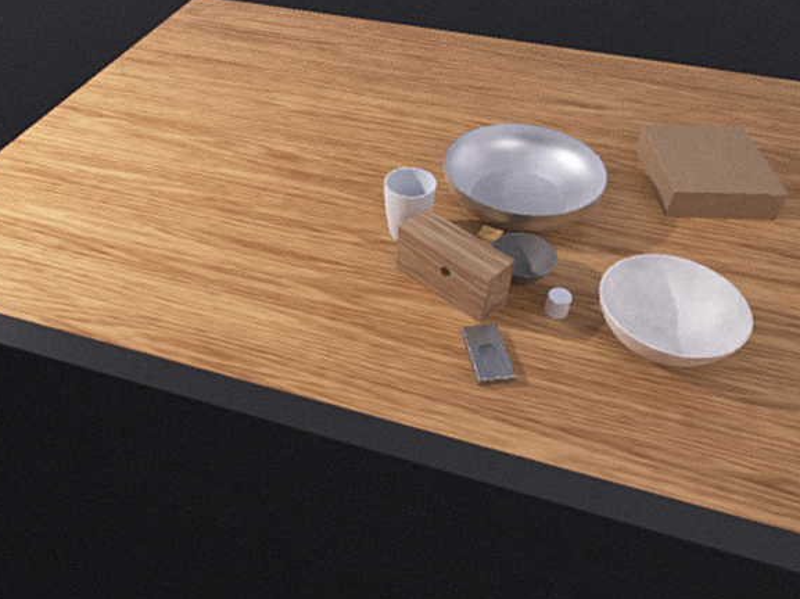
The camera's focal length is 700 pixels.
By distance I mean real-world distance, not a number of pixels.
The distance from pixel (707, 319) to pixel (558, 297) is 20 cm.
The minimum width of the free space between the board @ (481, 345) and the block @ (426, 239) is 1 cm.
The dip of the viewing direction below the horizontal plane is 45 deg.
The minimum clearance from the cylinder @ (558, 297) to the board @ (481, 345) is 8 cm.
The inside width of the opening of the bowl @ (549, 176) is 25 cm.
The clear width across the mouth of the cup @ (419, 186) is 7 cm.
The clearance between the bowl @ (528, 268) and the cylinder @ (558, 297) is 2 cm.
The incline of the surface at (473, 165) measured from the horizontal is 36 deg.
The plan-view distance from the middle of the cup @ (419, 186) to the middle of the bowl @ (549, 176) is 20 cm.
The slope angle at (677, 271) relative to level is 68 deg.
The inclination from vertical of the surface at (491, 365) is 89 deg.
